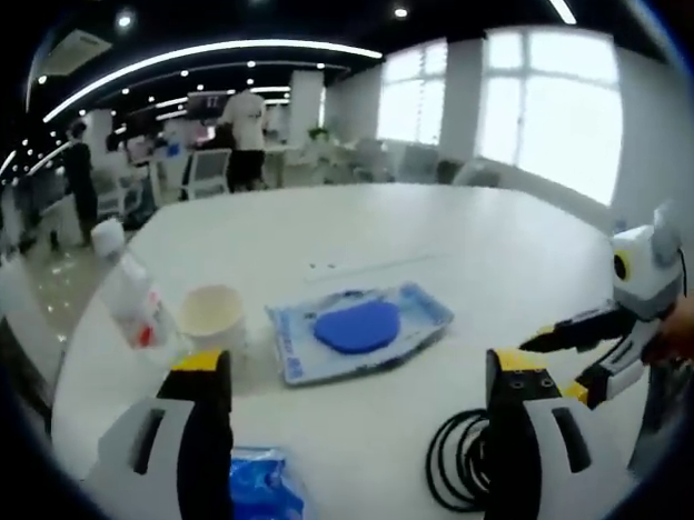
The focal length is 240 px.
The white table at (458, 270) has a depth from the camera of 418 mm.
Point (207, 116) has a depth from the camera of 2172 mm.
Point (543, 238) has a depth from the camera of 611 mm.
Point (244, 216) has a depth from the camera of 614 mm.
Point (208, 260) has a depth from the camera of 405 mm.
